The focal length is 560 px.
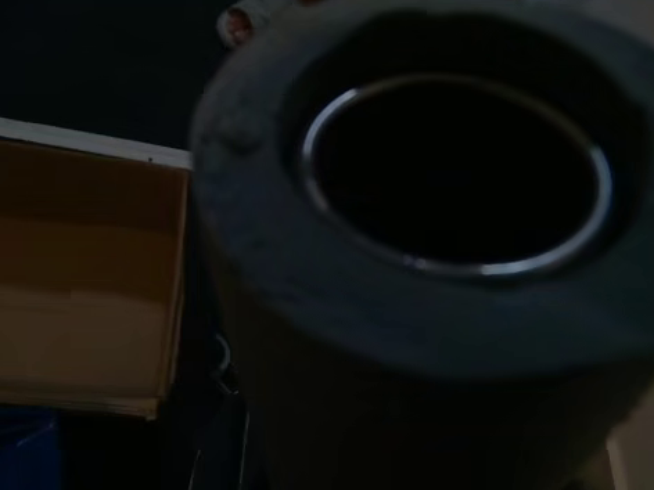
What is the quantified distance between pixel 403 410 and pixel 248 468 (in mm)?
33

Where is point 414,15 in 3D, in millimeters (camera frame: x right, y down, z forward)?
(8, -20, 49)

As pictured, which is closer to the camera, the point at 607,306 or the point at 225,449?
the point at 607,306

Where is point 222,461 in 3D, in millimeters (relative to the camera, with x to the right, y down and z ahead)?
(-13, 27, 68)

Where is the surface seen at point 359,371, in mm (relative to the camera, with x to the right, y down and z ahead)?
(2, 9, 41)

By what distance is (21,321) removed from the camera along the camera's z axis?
69.9 centimetres

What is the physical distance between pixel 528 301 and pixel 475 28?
2.4 cm

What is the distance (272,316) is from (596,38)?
3.6 cm

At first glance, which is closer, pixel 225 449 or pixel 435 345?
pixel 435 345

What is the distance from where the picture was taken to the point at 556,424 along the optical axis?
1.71 inches

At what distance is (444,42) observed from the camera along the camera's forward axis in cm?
5.0

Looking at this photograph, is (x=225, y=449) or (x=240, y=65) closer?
(x=240, y=65)

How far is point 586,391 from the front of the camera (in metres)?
0.042

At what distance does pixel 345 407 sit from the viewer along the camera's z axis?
0.043m

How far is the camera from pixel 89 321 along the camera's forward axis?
0.723 meters

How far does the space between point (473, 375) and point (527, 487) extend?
0.017 m

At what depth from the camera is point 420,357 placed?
0.131 ft

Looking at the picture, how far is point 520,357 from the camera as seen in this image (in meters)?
0.040

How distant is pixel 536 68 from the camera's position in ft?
0.163
